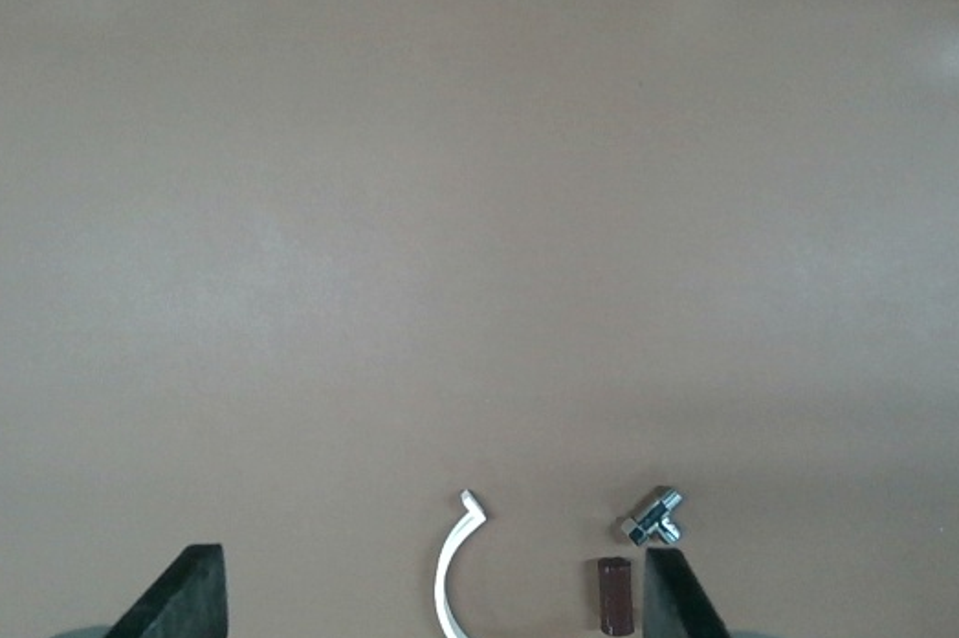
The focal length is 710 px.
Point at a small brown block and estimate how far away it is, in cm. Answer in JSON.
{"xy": [615, 596], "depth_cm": 61.7}
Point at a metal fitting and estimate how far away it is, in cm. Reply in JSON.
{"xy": [655, 517], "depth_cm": 62.2}
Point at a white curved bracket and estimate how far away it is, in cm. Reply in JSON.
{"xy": [453, 626], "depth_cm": 62.6}
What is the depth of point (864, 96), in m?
0.648
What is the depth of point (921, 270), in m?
0.645
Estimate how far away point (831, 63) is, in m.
0.649
